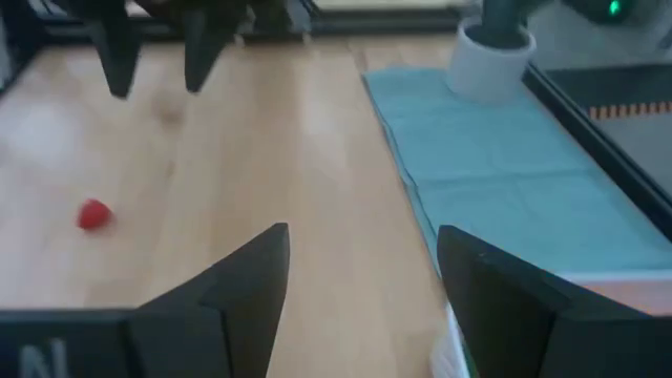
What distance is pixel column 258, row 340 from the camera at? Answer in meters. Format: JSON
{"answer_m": 0.077}
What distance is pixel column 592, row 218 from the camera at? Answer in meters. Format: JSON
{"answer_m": 0.342}
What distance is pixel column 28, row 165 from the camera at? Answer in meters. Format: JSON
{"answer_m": 0.365}
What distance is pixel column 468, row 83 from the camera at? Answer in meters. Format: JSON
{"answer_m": 0.454}
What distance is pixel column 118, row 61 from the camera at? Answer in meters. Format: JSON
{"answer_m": 0.258}
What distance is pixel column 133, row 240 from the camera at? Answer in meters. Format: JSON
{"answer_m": 0.309}
